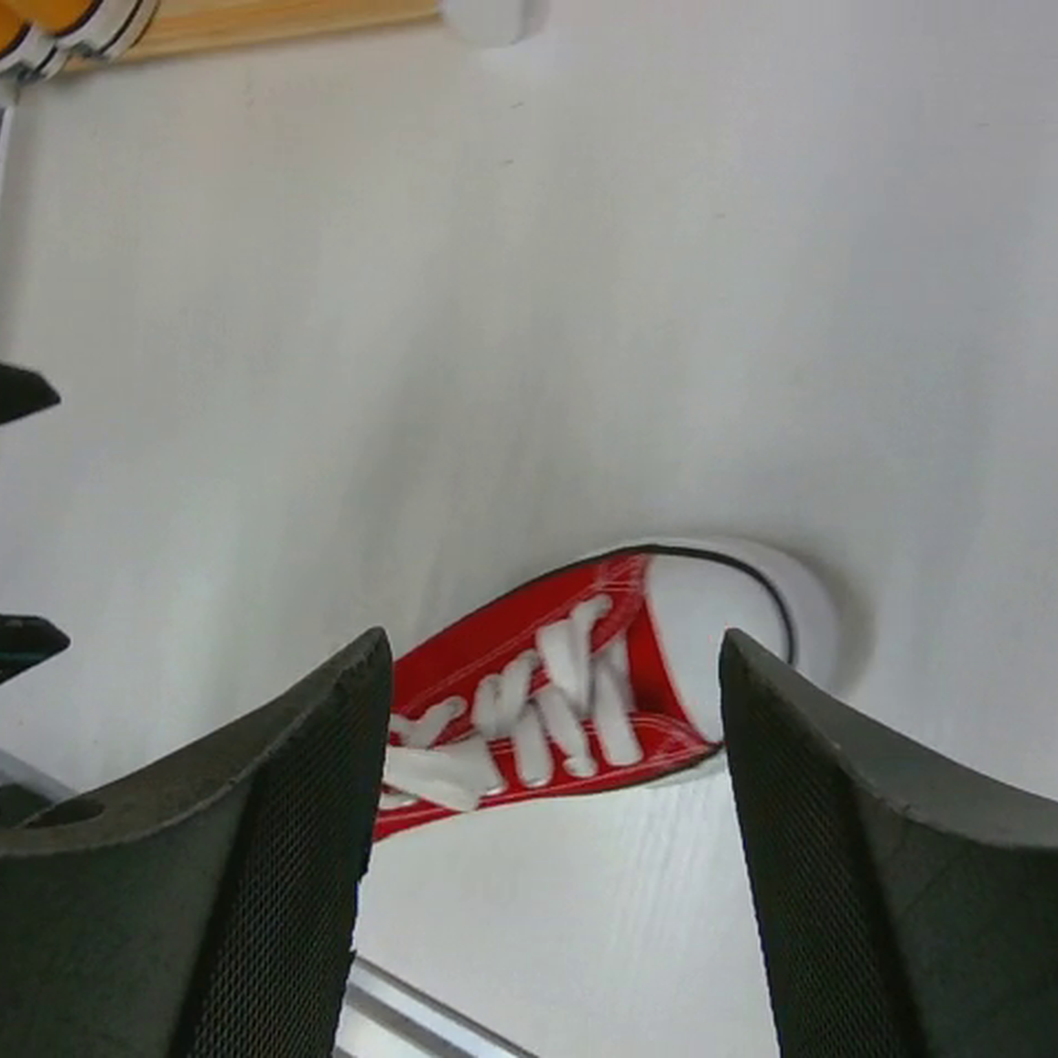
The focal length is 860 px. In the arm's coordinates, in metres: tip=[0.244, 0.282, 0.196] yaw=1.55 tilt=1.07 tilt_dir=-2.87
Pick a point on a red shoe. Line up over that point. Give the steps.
Red shoe: pixel (574, 688)
Spot straight below the gripper: (793, 648)
Error right in the image ≈ -0.063 m
Error up in the image ≈ -0.012 m
Image right, in the arm's axes = (cos(yaw), sin(yaw)) = (cos(1.55), sin(1.55)) = (0.021, 1.000)
Image up, in the arm's axes = (-sin(yaw), cos(yaw)) = (-1.000, 0.021)
Move = error right · image right + error up · image up = -0.063 · (0.021, 1.000) + (-0.012) · (-1.000, 0.021) = (0.011, -0.063) m
Target = tip + move = (0.244, 0.282) + (0.011, -0.063) = (0.255, 0.219) m
Length of the move = √(0.011² + (-0.063)²) = 0.064 m
Lined up before moving (within 0.02 m)? 0.064 ≥ 0.02, so no
